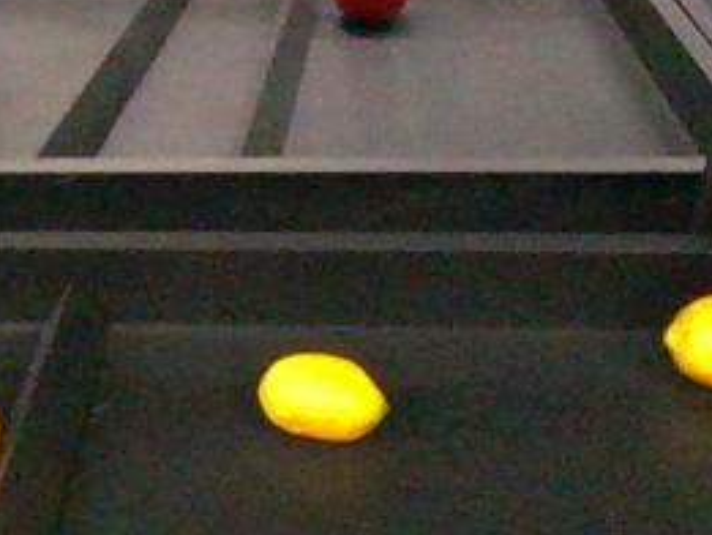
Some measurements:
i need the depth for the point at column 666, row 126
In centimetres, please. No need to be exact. 115 centimetres
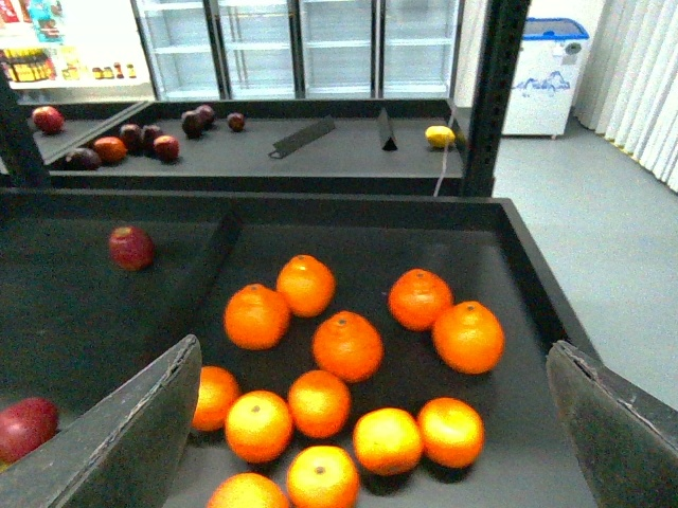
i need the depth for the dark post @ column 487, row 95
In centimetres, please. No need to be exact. 81 centimetres
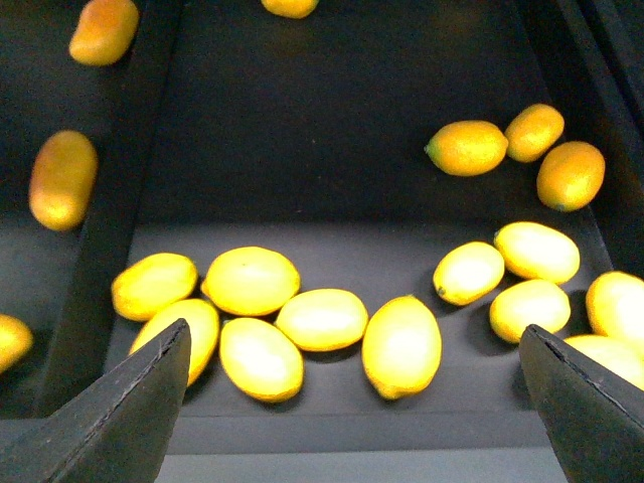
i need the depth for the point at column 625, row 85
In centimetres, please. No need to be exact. 45 centimetres
